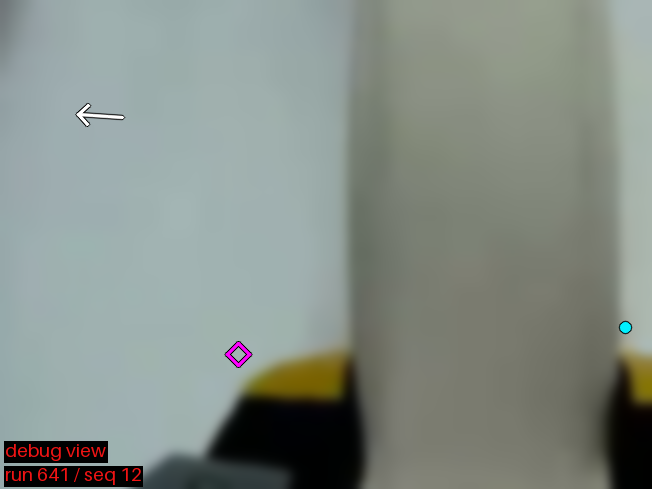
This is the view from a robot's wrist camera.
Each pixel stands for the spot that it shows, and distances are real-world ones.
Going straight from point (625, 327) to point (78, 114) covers 9.5in.
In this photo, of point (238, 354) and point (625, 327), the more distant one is point (238, 354).
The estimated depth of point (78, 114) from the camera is 7.9in.
